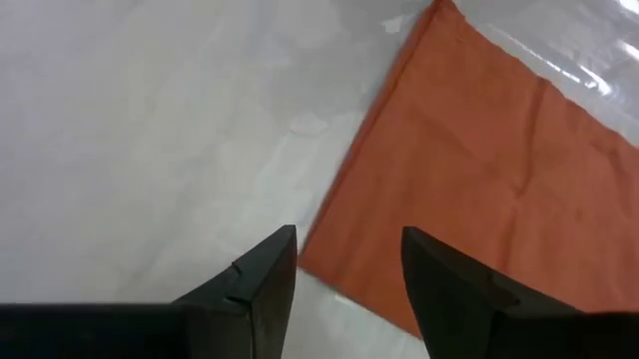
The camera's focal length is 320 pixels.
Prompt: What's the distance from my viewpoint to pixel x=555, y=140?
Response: Around 9.6 inches.

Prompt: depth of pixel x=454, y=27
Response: Around 9.7 inches.

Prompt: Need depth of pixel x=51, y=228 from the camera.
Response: Around 4.7 inches.

